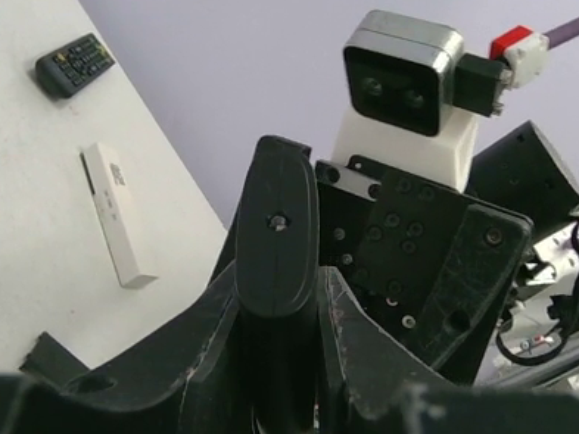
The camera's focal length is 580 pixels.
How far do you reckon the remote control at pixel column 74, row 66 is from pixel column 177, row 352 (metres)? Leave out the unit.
0.599
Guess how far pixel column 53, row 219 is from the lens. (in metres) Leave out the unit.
0.500
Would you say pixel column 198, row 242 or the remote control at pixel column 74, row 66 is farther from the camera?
pixel column 198, row 242
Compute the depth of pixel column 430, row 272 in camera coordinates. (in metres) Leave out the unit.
0.226
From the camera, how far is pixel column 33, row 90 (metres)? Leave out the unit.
0.572
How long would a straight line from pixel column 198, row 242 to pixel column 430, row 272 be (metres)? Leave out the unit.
0.526
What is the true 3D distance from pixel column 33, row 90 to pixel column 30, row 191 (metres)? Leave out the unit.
0.136
